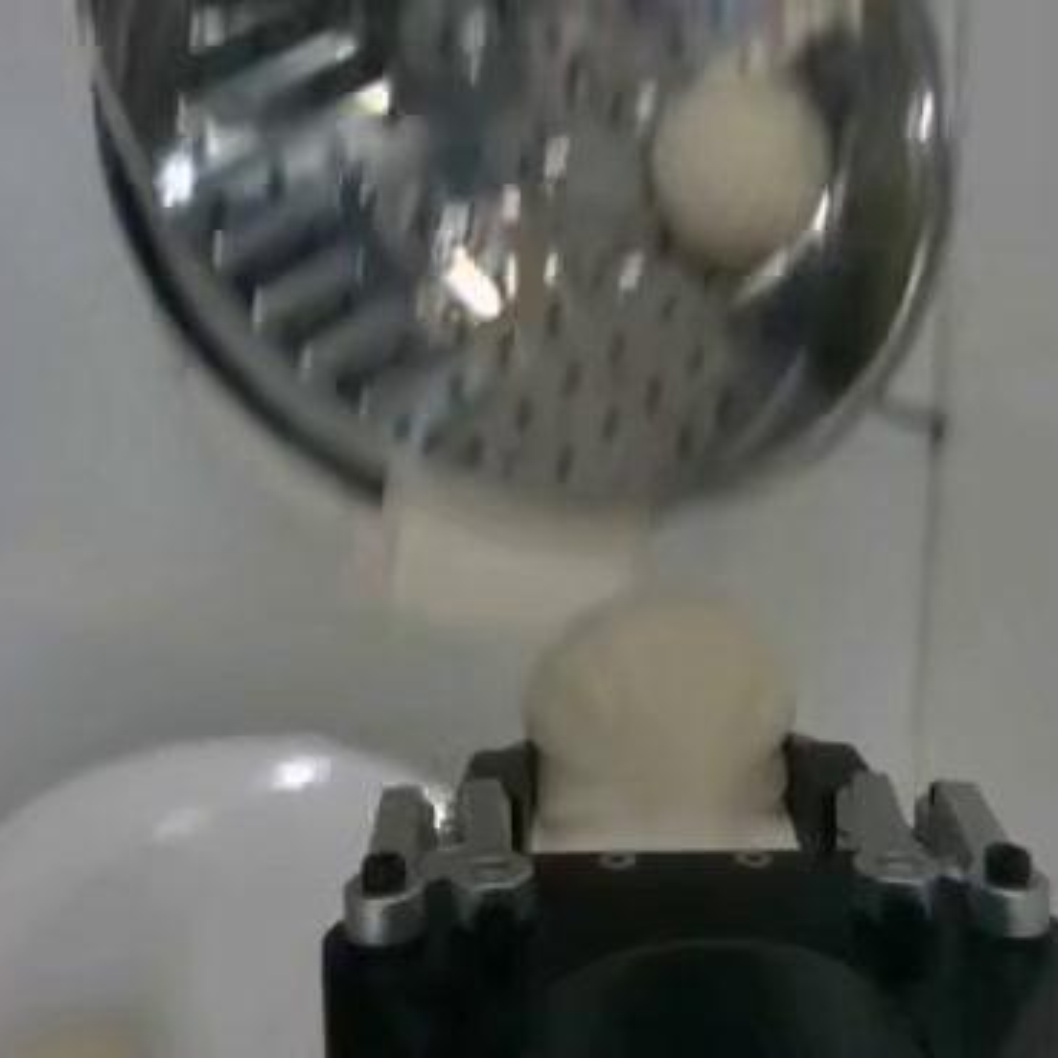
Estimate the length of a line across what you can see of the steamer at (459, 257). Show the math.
Real size ≈ 28.1 cm
Opposite edges: (142, 257), (941, 257)
Size in pixels = 941 - 142 = 799 px
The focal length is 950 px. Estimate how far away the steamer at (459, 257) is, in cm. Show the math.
Depth = focal length × real size / size in pixels = 950 × 28.1 / 799 = 33.4 cm
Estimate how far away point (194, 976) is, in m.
0.42
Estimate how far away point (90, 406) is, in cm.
43.2
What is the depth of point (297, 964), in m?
0.44
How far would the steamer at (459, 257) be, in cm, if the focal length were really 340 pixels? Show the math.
Depth = focal length × real size / size in pixels = 340 × 28.1 / 799 = 12.0 cm
